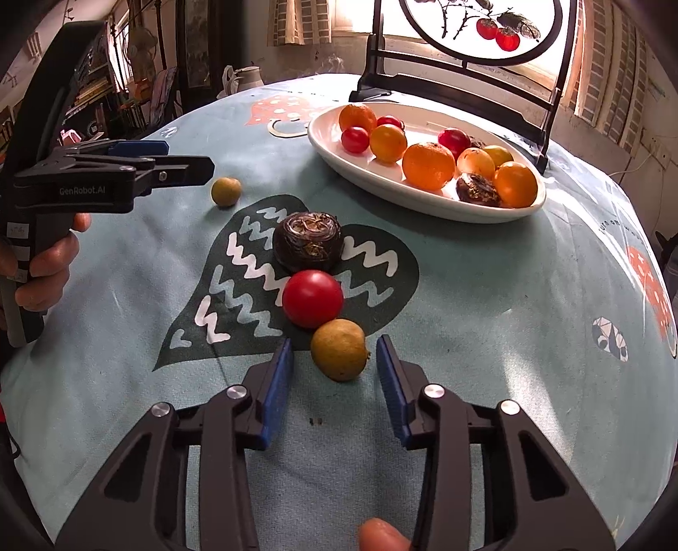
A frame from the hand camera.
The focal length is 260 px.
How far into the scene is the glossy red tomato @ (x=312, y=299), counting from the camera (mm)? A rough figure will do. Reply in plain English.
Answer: The distance from the camera to the glossy red tomato @ (x=312, y=299) is 123 mm.
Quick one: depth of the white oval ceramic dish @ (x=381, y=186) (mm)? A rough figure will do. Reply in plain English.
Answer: From the lens, the white oval ceramic dish @ (x=381, y=186) is about 163 mm away.
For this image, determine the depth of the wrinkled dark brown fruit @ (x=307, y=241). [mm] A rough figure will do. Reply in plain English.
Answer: The distance from the camera to the wrinkled dark brown fruit @ (x=307, y=241) is 146 mm.
